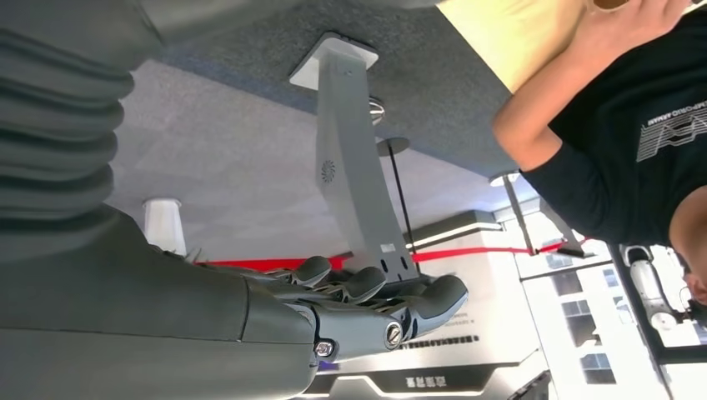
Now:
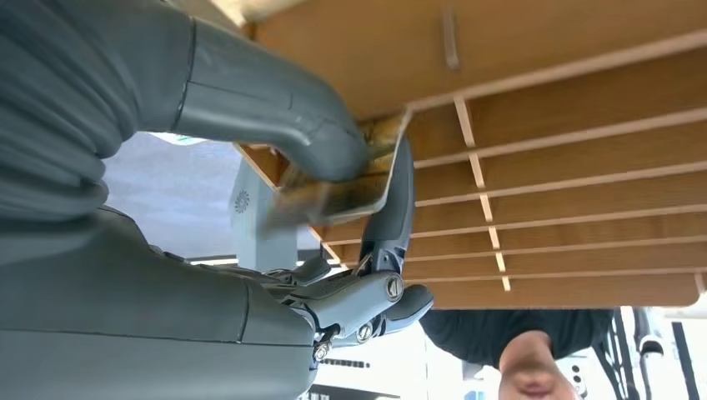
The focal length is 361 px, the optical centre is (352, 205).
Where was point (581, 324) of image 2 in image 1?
out of view
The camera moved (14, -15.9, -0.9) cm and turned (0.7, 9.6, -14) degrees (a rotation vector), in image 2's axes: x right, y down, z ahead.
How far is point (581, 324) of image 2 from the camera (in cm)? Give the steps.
In image 1: out of view, so can't triangulate
Depth by eye ~ 83.3 cm
